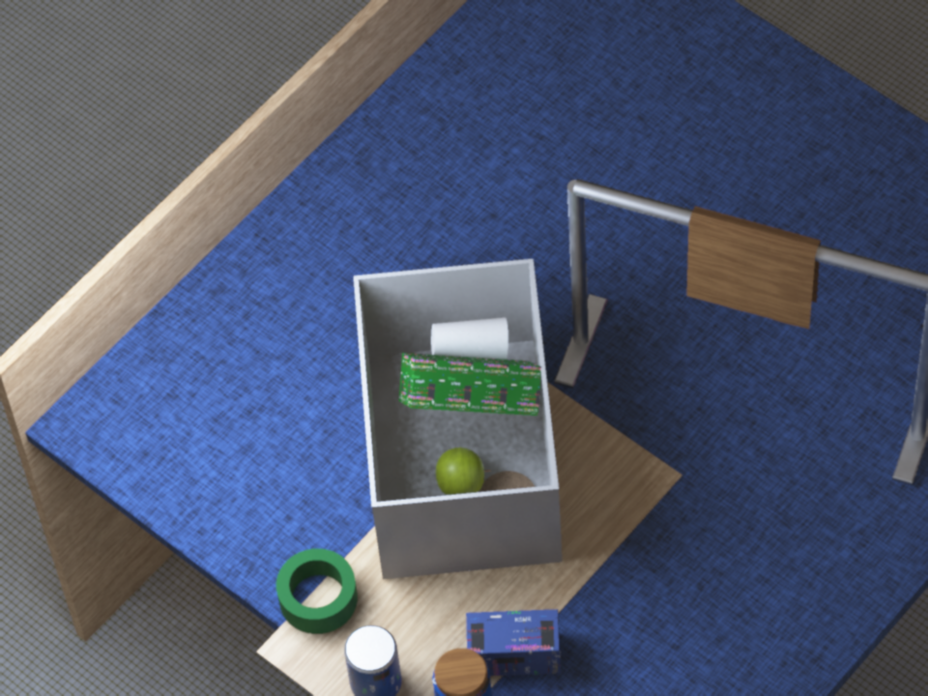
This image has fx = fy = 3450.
> Checking: how far is the cup seen at 471,338 from my camera right now? [meters] Use a full sentence.
Relative to the camera, the cup seen at 471,338 sits at a depth of 4.96 metres.
> Does the can seen at 372,662 lie beyond 8.3 metres of the camera? (Y/N)
N.
> Is it more than 11 metres from the camera to the point at 397,653? (Y/N)
N.
> How far back from the lens is the box seen at 470,384? [meters] Use a full sentence.
Relative to the camera, the box seen at 470,384 sits at a depth of 4.87 metres.
